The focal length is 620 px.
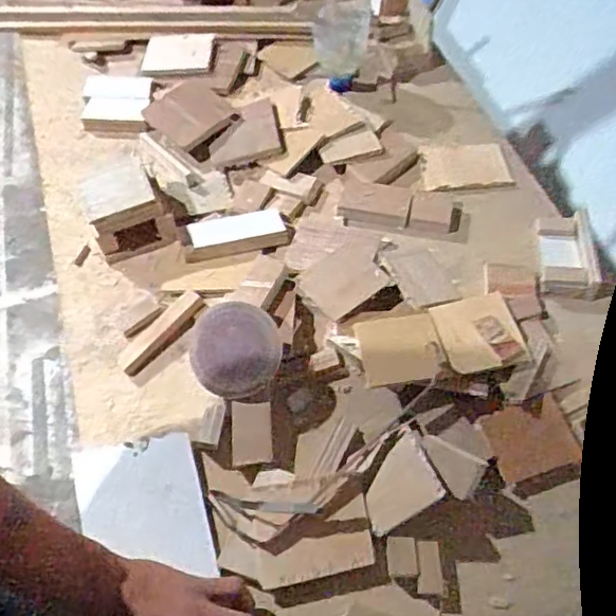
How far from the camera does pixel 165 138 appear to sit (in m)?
0.710

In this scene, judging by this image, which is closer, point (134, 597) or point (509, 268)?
point (134, 597)

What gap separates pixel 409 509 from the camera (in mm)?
482

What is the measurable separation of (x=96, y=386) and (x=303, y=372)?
19.4cm

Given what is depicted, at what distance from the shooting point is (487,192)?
667 millimetres

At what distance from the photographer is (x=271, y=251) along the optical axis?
0.628 metres

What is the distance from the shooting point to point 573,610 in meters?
0.463

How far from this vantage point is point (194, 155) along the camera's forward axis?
700mm

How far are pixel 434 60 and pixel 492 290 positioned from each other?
13.66 inches

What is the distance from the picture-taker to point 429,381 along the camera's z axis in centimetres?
53.1

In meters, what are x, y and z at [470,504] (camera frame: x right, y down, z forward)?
(0.129, 0.156, 0.492)

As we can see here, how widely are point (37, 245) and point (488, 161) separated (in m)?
1.305

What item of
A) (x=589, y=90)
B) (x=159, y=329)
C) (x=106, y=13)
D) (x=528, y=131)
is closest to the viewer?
(x=159, y=329)

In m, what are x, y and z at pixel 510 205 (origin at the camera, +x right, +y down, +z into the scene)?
(0.213, -0.108, 0.654)

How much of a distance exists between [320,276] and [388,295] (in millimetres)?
68

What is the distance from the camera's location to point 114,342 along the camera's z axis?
1.962 ft

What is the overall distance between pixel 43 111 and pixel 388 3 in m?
0.445

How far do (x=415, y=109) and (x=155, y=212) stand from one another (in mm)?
343

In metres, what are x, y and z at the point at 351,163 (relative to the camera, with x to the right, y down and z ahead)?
(0.048, -0.158, 0.679)

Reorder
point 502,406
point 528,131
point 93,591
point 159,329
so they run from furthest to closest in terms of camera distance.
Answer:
point 528,131 → point 159,329 → point 502,406 → point 93,591

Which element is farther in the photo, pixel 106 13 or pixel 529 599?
pixel 106 13

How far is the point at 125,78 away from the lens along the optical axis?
2.471ft

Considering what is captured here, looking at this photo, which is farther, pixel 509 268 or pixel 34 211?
pixel 34 211
